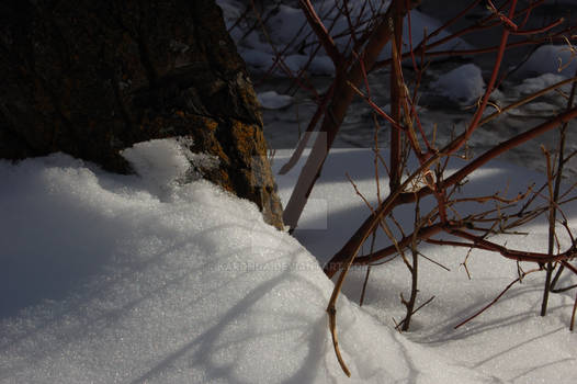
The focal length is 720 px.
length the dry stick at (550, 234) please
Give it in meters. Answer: 0.380 meters
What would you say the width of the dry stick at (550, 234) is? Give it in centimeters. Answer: 1.0 centimeters
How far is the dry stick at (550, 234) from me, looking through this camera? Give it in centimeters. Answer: 165.8 centimeters
